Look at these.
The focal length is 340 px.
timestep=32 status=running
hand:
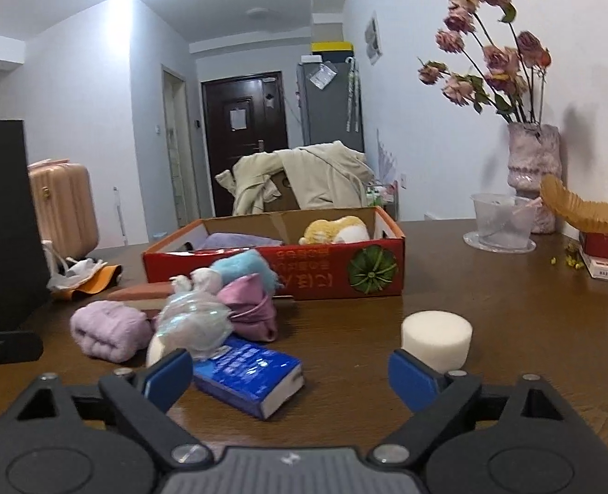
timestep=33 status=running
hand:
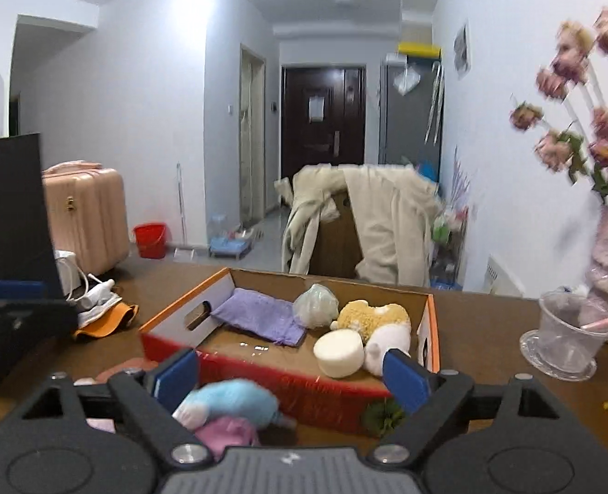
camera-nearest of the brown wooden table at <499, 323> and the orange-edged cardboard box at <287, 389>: The orange-edged cardboard box
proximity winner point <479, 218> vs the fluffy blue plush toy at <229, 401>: The fluffy blue plush toy at <229, 401>
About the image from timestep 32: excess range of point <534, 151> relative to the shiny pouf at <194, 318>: 0.33 m
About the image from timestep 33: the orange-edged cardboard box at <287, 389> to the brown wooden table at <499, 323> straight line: 0.42 m
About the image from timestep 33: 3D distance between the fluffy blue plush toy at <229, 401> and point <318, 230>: 0.96 m
